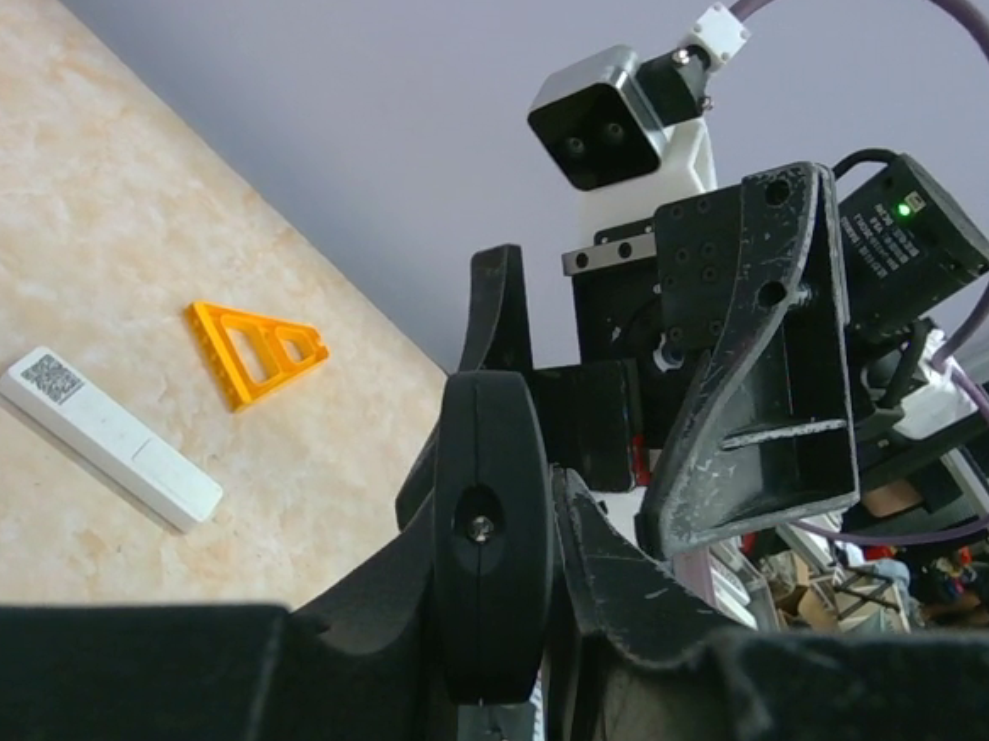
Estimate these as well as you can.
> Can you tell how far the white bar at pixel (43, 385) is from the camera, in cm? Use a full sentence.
In this image, the depth of the white bar at pixel (43, 385) is roughly 44.9 cm.
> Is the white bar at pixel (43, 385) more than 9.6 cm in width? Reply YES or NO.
NO
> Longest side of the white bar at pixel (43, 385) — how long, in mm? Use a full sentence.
Measured end to end, the white bar at pixel (43, 385) is approximately 149 mm.
